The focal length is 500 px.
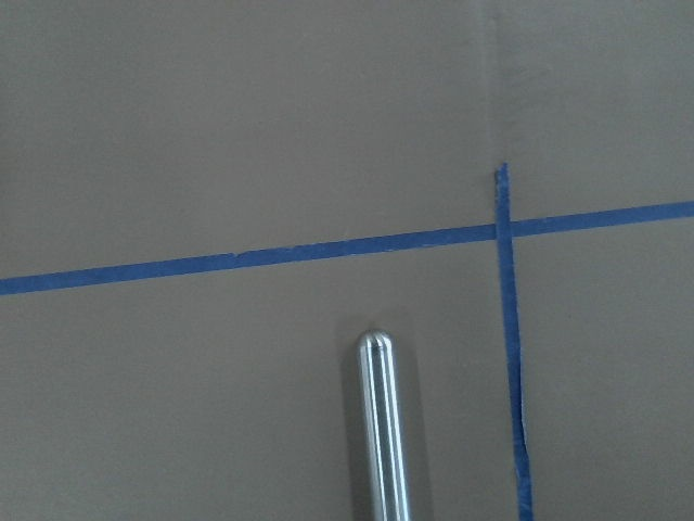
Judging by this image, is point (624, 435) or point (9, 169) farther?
point (624, 435)

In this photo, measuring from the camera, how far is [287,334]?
31.7 cm

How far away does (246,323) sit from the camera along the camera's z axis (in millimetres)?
316

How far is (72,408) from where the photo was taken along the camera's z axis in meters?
0.315

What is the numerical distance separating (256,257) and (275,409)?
9.7 cm

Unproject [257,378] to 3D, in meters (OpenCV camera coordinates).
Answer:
(-0.057, 0.072, 0.319)

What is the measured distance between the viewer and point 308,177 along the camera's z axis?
0.311m

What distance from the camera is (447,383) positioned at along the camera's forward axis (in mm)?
323

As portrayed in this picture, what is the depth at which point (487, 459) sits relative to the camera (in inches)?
12.90

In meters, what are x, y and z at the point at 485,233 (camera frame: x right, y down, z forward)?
(0.087, -0.019, 0.318)

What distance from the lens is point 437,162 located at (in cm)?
31.4

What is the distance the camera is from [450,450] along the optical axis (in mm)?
326

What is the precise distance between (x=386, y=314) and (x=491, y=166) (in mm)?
113

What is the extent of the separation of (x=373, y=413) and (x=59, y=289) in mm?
209

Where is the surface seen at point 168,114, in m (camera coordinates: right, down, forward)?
(-0.108, -0.090, 0.306)

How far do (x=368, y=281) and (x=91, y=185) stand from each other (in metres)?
0.179

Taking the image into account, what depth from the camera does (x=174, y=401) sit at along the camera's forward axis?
31.8 centimetres

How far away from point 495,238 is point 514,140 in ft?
0.203
